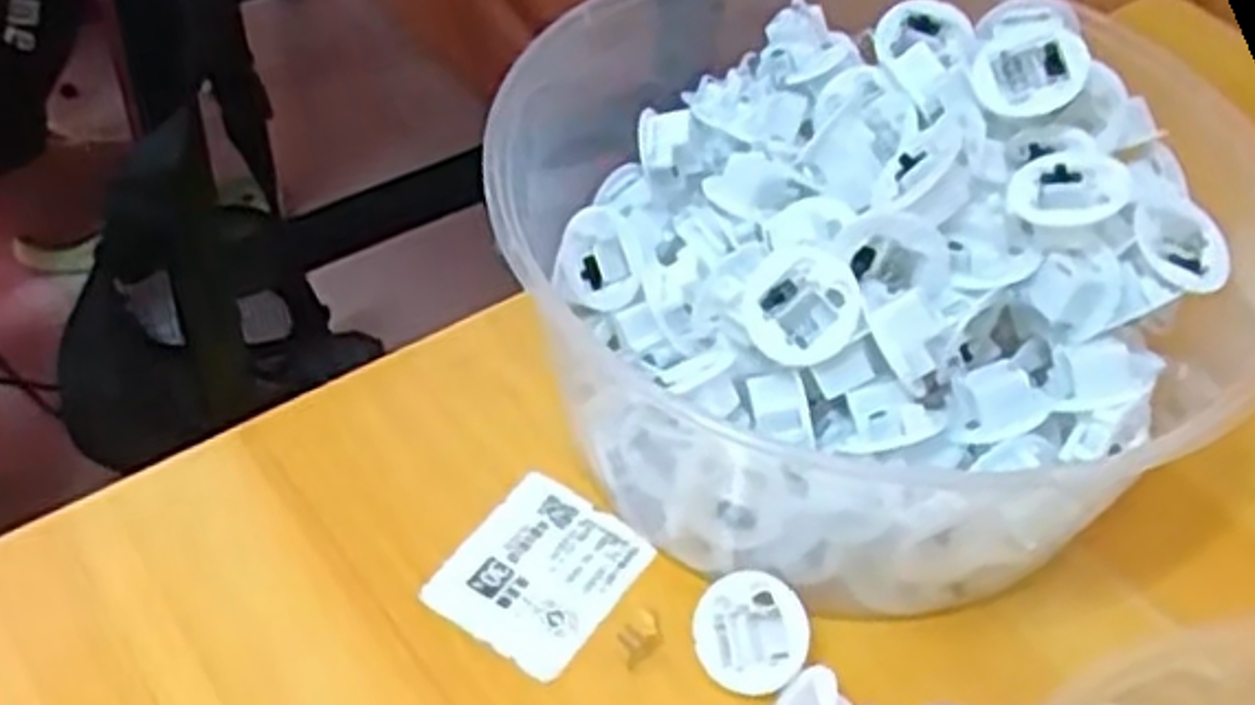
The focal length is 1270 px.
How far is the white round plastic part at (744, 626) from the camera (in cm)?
35.9
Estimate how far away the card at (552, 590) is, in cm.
38.1
